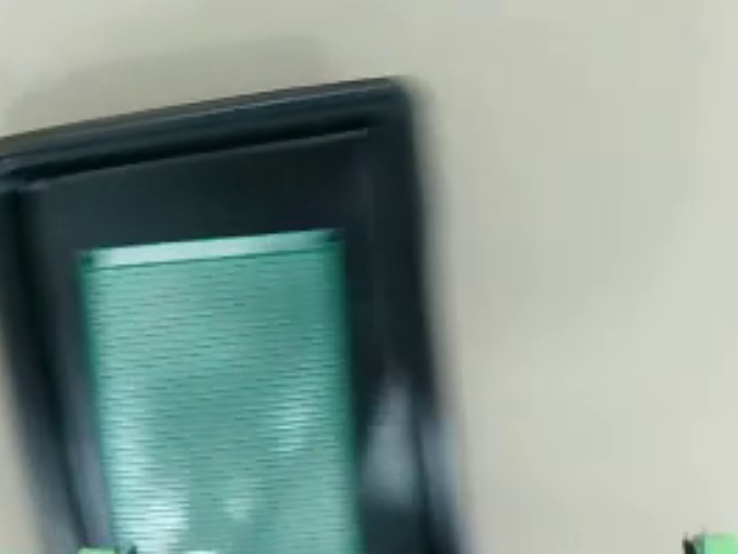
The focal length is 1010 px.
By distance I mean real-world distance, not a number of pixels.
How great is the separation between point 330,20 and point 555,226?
100 mm

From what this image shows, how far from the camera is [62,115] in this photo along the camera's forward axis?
310 mm

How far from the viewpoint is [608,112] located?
0.322 metres

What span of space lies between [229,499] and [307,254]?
0.287 feet

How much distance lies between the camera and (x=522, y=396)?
33.6cm

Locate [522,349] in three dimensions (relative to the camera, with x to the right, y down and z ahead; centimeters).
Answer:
(5.1, 2.4, 33.3)

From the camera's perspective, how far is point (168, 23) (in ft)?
1.008

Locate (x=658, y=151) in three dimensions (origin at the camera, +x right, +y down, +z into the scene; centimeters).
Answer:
(9.7, -4.2, 32.6)

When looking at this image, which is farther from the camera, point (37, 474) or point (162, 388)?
point (162, 388)

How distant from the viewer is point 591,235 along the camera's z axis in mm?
329

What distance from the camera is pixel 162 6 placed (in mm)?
306

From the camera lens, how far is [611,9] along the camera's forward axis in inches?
12.48

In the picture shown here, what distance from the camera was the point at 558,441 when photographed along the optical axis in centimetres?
33.9

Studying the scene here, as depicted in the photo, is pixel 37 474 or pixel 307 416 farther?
pixel 307 416

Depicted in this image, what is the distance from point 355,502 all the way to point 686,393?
122 millimetres

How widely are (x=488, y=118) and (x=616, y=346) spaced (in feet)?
0.294

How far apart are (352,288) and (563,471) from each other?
100 millimetres

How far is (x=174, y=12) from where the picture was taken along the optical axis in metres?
0.307

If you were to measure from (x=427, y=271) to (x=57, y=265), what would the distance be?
0.390ft

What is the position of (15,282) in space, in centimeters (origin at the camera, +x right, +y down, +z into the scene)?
(-10.8, 0.2, 29.4)

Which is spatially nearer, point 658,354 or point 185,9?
point 185,9
